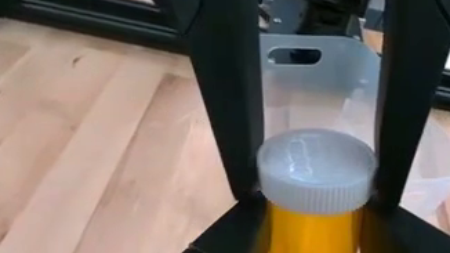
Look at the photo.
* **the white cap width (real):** 0.024m
